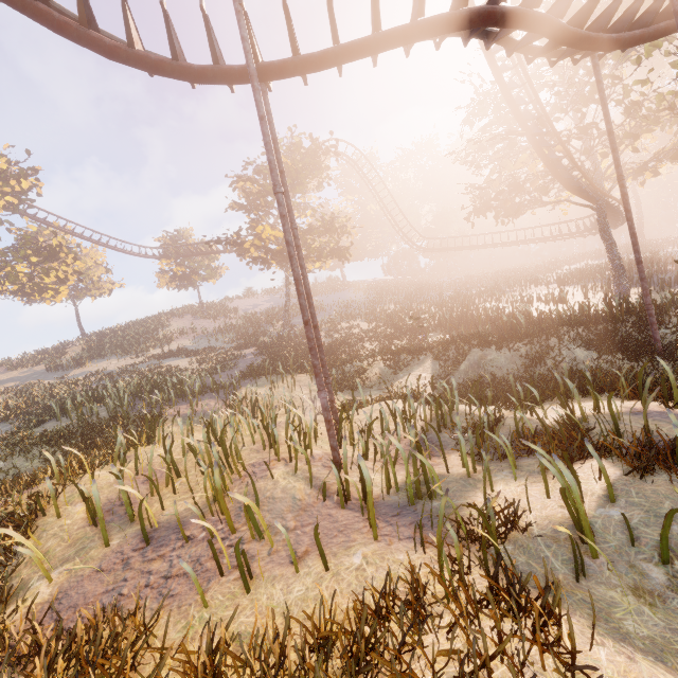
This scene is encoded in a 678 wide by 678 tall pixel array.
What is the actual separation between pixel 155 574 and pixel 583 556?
17.6 ft

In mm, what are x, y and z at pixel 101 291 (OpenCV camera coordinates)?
(-29531, -5854, 42094)

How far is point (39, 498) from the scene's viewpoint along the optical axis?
701 centimetres

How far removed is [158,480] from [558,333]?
45.4 ft

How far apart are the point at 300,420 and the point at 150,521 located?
365 centimetres

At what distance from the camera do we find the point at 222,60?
7711mm

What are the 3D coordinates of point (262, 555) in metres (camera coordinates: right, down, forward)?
(-1.05, 2.95, 4.62)

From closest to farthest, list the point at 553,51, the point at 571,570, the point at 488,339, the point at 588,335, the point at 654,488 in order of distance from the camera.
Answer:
the point at 571,570 < the point at 654,488 < the point at 553,51 < the point at 588,335 < the point at 488,339

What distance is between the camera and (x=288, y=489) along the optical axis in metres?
5.79

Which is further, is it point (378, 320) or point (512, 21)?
point (378, 320)

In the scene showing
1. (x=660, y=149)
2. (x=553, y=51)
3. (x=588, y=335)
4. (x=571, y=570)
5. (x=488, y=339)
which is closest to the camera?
(x=571, y=570)

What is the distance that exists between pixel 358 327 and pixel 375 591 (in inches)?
982

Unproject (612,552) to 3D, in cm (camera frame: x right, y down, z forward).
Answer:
(289, 225, 357)

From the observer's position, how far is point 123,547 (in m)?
5.32

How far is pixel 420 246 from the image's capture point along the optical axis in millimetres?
44531

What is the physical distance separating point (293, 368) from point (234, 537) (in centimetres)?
1199

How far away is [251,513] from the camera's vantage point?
4672 mm

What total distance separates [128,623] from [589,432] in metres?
7.69

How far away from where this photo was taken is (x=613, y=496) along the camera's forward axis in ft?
13.9

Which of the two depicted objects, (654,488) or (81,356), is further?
(81,356)

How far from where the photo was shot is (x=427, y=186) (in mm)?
77250

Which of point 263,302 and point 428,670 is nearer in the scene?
point 428,670

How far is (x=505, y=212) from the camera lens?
79.9 feet
